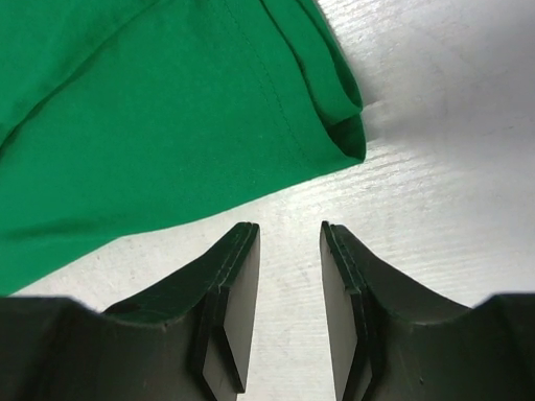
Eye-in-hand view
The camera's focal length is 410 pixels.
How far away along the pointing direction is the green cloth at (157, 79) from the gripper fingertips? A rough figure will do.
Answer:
8 centimeters
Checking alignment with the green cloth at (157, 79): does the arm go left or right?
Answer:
left
